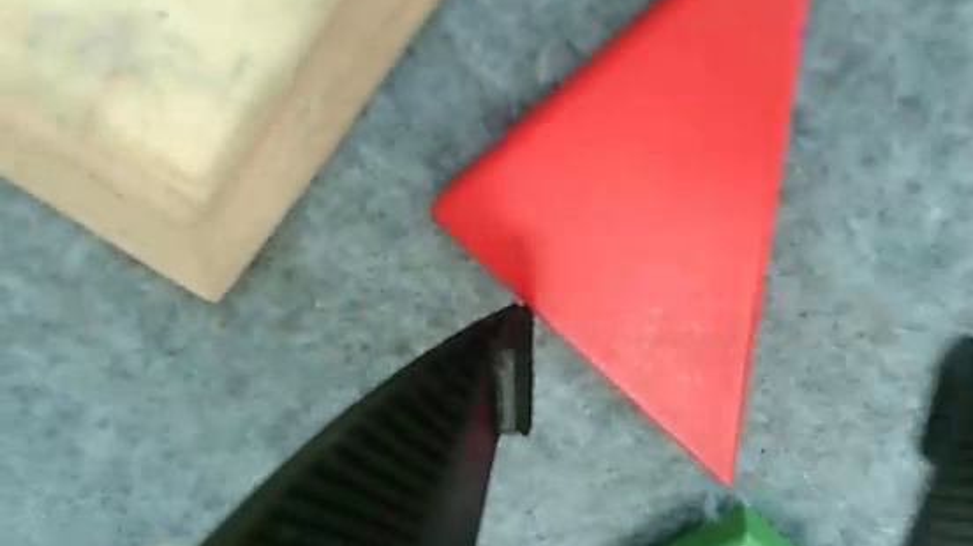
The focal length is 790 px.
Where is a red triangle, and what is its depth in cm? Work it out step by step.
Position in the image: (621, 206)
Edges: (506, 135), (780, 178)
Size in the image = √((780 - 506)² + (178 - 135)²) = 277 px
Actual size ≈ 3.7 cm
Distance = focal length × actual size / size in the image = 790 × 3.7 / 277 = 10.6 cm
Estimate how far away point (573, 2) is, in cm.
10.6
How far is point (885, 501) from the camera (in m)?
0.142
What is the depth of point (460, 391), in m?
0.102
